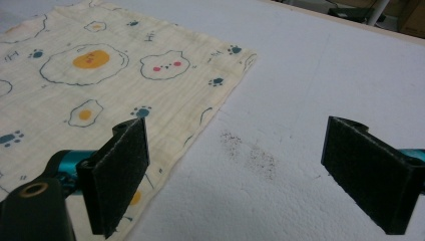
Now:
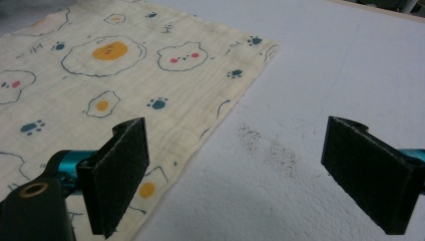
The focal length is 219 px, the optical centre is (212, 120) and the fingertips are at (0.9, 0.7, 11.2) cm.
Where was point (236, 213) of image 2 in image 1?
[219, 215]
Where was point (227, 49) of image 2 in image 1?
[208, 57]
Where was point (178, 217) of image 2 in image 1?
[165, 222]
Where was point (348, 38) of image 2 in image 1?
[320, 48]
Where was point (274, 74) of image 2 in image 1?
[253, 82]
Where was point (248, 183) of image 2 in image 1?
[230, 186]
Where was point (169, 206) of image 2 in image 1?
[155, 212]
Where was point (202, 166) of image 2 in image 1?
[187, 172]
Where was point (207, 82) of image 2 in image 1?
[190, 90]
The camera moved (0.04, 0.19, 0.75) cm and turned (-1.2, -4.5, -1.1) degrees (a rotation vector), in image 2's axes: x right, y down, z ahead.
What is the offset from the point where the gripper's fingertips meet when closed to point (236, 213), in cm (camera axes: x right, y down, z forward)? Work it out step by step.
Match in image 1: (219, 215)
Lens distortion: small
Without the rotation = (219, 215) rotated by (1.2, 4.5, 1.1) degrees = (234, 210)
Parallax in y = 210 - 213 = -3 px, too small to triangulate
Depth ~ 13.1 cm
Right of the camera = (x - centre x) * depth / focal length = (236 - 212) * 13.1 / 219 = 1.4 cm
Down from the camera = (y - centre y) * depth / focal length = (213 - 120) * 13.1 / 219 = 5.6 cm
From the fingertips = (right, down, depth) - fingertips = (1.4, 5.6, 13.1) - (0.9, 0.7, 11.2) = (0.5, 4.9, 1.9) cm
Between the fingers? no
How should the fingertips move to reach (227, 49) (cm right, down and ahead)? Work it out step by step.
Match in image 1: (208, 57)
Lens distortion: small
Without the rotation = (208, 57) rotated by (1.2, 4.5, 1.1) degrees = (227, 52)
Parallax in y = 52 - 49 = 3 px, too small to triangulate
Depth ~ 24.5 cm
Right of the camera = (x - centre x) * depth / focal length = (227 - 212) * 24.5 / 219 = 1.7 cm
Down from the camera = (y - centre y) * depth / focal length = (49 - 120) * 24.5 / 219 = -7.9 cm
From the fingertips = (right, down, depth) - fingertips = (1.7, -7.9, 24.5) - (0.9, 0.7, 11.2) = (0.8, -8.6, 13.3) cm
Between the fingers? no
